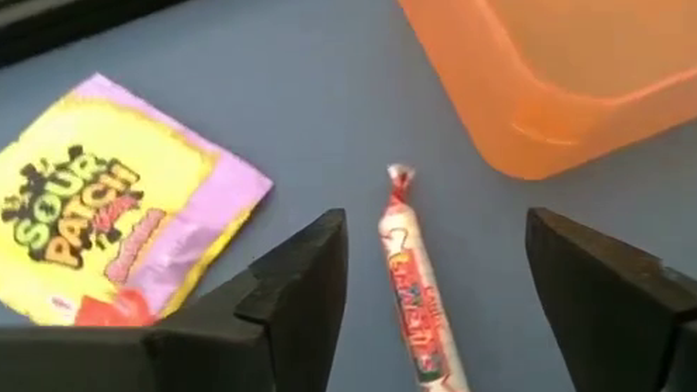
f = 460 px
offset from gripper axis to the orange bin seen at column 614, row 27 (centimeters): 8 to the right and 4 up
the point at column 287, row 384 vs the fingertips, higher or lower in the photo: lower
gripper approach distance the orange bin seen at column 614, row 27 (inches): 4
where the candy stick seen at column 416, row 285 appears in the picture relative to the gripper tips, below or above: below
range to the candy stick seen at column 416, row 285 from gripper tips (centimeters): 3
